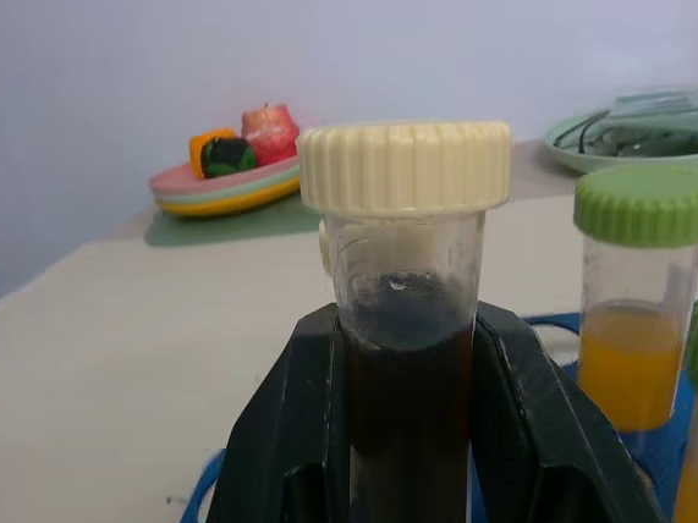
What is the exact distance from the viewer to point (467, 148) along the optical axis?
0.217 feet

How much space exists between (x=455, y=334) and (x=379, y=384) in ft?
0.047

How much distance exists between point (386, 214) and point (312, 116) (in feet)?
1.852

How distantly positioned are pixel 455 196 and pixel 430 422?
0.037 m

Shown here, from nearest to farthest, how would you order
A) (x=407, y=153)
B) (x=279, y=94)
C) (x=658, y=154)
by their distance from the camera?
(x=407, y=153) → (x=658, y=154) → (x=279, y=94)

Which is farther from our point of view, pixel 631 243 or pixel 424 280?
pixel 631 243

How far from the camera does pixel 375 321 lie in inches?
2.97

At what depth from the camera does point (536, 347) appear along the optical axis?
72 mm

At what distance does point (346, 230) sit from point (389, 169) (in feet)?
0.040

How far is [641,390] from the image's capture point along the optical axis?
140 mm

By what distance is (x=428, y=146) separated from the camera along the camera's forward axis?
2.55 inches

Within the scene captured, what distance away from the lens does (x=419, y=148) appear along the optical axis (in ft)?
0.212

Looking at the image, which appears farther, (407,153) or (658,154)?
(658,154)

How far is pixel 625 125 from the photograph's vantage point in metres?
0.432

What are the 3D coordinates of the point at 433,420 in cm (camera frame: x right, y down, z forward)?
(1.4, 2.6, 7.8)

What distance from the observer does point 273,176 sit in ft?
1.620

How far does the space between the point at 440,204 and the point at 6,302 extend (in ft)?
1.616

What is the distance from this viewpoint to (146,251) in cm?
48.8

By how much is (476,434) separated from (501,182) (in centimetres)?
4.1

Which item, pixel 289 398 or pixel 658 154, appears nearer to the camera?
pixel 289 398

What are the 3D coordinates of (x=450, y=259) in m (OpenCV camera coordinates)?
(0.015, 0.000, 0.072)

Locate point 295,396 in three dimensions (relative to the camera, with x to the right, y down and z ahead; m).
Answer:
(-0.007, 0.018, 0.066)

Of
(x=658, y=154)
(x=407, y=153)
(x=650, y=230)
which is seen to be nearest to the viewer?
(x=407, y=153)
